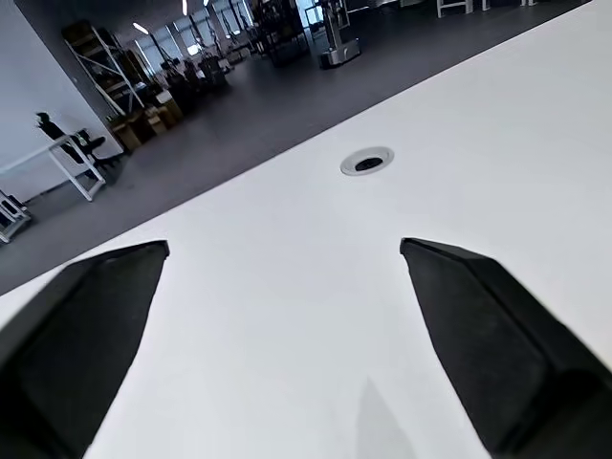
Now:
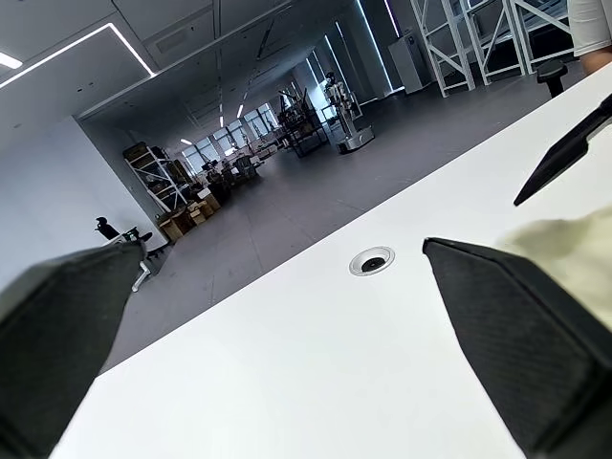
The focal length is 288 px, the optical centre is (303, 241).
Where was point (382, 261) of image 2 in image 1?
[379, 161]
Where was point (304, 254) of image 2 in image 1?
[287, 156]
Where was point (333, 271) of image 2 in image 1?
[322, 170]
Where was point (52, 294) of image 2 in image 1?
on the gripper
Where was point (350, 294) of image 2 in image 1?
[342, 191]
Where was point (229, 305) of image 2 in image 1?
[202, 203]
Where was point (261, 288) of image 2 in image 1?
[239, 187]
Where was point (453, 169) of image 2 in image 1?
[460, 75]
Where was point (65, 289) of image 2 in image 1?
on the gripper
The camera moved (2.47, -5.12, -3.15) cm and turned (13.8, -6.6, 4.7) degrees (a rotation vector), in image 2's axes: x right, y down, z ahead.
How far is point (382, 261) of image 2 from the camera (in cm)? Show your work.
In image 1: (379, 161)
Lens distortion: small
Corrected for the turn = (379, 161) rotated by (-13.8, 6.6, -4.7) degrees = (408, 224)
Parallax in y = 224 - 261 = -37 px
Pixels from centre = 224 - 241 = -17 px
Depth = (focal length * move down - pixels from centre * move ahead) / parallax = (288 * (-5.12) - (-17) * (-3.15)) / (-37) = (-1474.56 - 53.55) / (-37) = -1528.11 / (-37) = 41.3 cm
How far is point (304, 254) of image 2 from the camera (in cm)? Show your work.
In image 1: (287, 156)
Lens distortion: small
Corrected for the turn = (287, 156) rotated by (-13.8, 6.6, -4.7) degrees = (316, 228)
Parallax in y = 228 - 254 = -26 px
Pixels from centre = 228 - 241 = -13 px
Depth = (focal length * move down - pixels from centre * move ahead) / parallax = (288 * (-5.12) - (-13) * (-3.15)) / (-26) = (-1474.56 - 40.95) / (-26) = -1515.51 / (-26) = 58.3 cm
